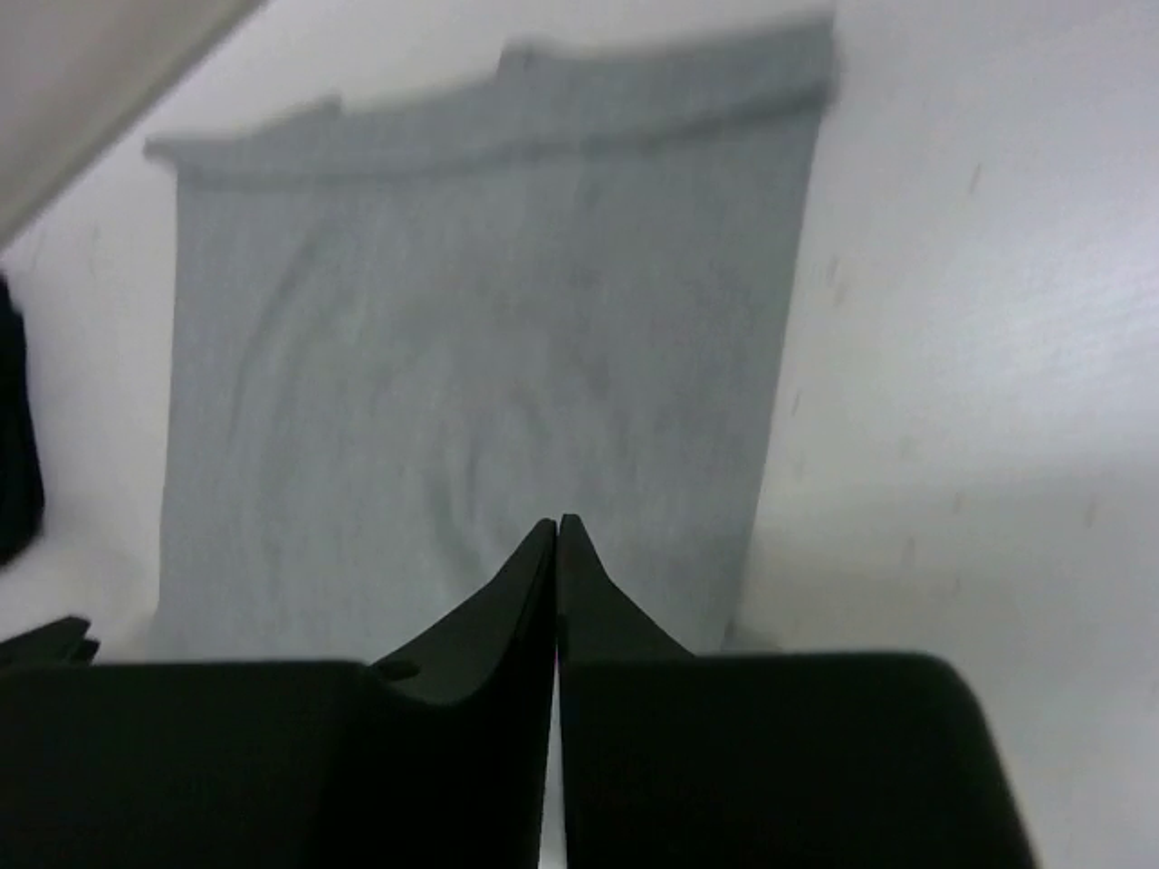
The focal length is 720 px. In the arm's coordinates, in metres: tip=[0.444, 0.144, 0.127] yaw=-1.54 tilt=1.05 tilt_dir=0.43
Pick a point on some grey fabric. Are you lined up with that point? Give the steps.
Grey fabric: pixel (480, 308)
Where the gripper would land, going straight down: (747, 511)
Gap right in the picture: about -0.111 m
Gap up in the picture: about 0.082 m
Picture right, in the arm's axes = (cos(yaw), sin(yaw)) = (cos(-1.54), sin(-1.54)) = (0.031, -1.000)
Picture up, in the arm's axes = (-sin(yaw), cos(yaw)) = (1.000, 0.031)
Move = gap right * picture right + gap up * picture up = -0.111 * (0.031, -1.000) + 0.082 * (1.000, 0.031) = (0.079, 0.114) m
New position = tip + move = (0.444, 0.144) + (0.079, 0.114) = (0.523, 0.258) m
Length of the move = sqrt(0.079^2 + 0.114^2) = 0.139 m
Lined up (within 0.02 m)? 0.139 >= 0.02, so no
